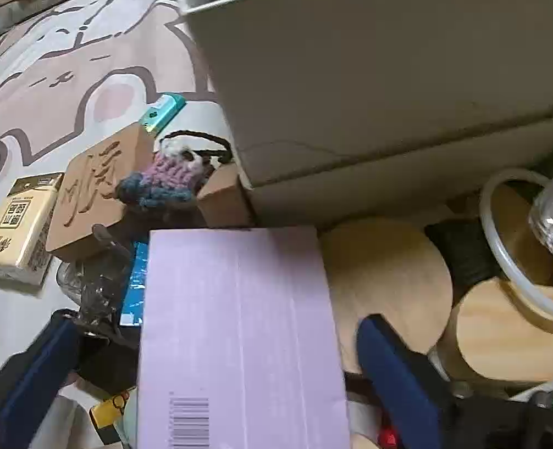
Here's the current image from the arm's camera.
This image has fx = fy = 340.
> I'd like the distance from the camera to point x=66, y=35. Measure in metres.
Along the camera's viewing axis, point x=66, y=35 is 0.391 m out.
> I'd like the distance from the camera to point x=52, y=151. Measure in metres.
Along the camera's viewing axis, point x=52, y=151 is 0.241 m out.
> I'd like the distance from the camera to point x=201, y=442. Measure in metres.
Along the camera's viewing axis, point x=201, y=442 is 0.081 m out.
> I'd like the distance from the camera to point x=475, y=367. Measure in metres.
Along the camera's viewing axis, point x=475, y=367 is 0.099 m out.
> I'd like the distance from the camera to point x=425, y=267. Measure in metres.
Along the camera's viewing axis, point x=425, y=267 is 0.128 m out.
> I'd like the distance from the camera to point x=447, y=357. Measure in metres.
Along the camera's viewing axis, point x=447, y=357 is 0.112 m out.
